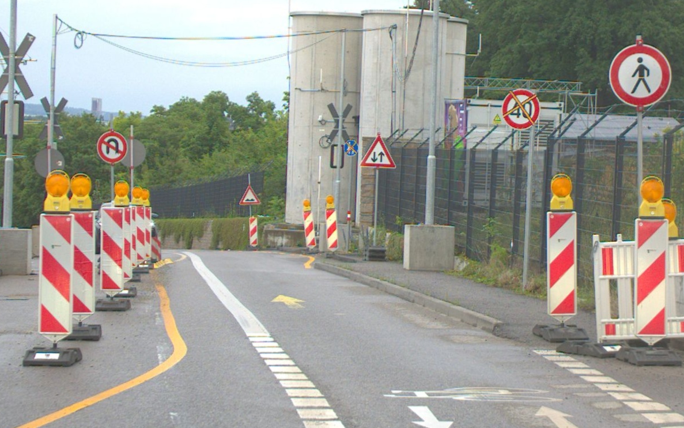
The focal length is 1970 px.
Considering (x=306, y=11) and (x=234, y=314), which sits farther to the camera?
(x=306, y=11)

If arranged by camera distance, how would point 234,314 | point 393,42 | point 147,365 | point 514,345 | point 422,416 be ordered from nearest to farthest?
point 422,416 → point 147,365 → point 514,345 → point 234,314 → point 393,42

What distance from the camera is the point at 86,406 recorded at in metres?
13.4

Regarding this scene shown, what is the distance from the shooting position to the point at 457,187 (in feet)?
133

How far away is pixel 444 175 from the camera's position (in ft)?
140

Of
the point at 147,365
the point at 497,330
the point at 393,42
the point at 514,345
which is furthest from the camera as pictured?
the point at 393,42

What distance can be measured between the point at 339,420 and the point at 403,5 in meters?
60.8

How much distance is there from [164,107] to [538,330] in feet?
60.2

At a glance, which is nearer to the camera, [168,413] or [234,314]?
[168,413]

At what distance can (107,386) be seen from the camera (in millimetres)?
14861

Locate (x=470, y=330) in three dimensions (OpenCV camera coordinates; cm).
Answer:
(135, 121, 2075)

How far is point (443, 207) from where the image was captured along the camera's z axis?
3750 cm

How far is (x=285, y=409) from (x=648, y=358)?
17.6 ft

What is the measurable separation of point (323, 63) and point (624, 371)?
59722 mm

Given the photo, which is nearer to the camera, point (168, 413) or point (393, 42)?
point (168, 413)

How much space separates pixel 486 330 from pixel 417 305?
211 inches

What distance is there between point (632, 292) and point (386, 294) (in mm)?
6866

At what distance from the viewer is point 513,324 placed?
21166 millimetres

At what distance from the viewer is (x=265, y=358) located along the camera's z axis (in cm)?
1755

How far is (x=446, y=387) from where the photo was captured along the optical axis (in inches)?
589

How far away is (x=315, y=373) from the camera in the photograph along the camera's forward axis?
16.1 m

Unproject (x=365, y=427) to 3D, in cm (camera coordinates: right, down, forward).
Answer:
(15, 135, 1260)

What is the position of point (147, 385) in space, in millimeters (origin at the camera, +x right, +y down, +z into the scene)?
(-1464, 1284, 14890)
